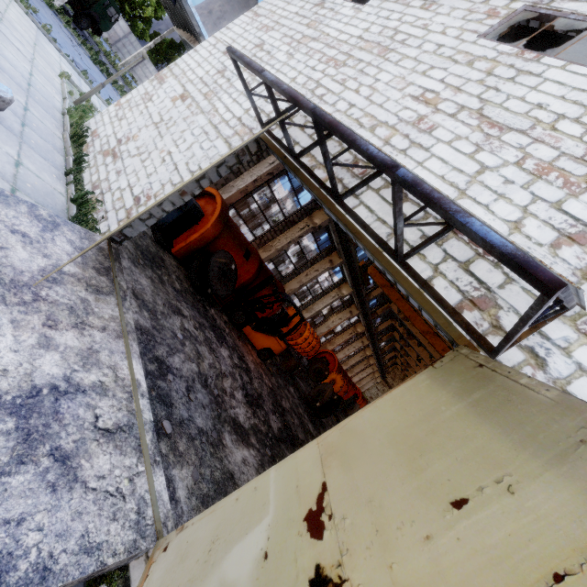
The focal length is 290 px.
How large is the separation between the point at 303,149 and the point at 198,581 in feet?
19.1

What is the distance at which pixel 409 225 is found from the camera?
322cm

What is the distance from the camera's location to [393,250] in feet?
12.4

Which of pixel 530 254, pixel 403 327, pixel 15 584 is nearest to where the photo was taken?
pixel 530 254

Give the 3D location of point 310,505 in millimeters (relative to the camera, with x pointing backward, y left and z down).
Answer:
(-2352, -136, 1701)

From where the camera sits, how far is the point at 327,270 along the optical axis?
816 inches

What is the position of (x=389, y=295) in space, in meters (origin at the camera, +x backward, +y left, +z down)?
(-21.73, -7.10, 0.17)

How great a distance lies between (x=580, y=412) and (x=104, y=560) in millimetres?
4025

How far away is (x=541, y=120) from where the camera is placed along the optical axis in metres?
4.06

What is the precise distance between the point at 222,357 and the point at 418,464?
21.7ft

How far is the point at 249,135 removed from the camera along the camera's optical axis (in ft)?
20.5

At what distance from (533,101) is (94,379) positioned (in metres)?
7.25

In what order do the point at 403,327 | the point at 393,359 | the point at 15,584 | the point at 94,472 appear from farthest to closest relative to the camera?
the point at 393,359 → the point at 403,327 → the point at 94,472 → the point at 15,584

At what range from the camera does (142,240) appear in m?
7.96

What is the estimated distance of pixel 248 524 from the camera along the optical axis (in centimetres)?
258

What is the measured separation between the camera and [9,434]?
279cm

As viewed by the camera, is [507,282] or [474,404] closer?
[474,404]

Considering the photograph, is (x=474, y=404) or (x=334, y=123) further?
(x=334, y=123)

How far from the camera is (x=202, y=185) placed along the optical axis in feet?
20.8

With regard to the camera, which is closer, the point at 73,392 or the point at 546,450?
the point at 546,450

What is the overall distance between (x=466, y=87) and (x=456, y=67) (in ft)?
2.11

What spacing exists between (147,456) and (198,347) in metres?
3.41

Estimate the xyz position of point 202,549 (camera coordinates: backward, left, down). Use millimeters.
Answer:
(-2633, 819, 2300)
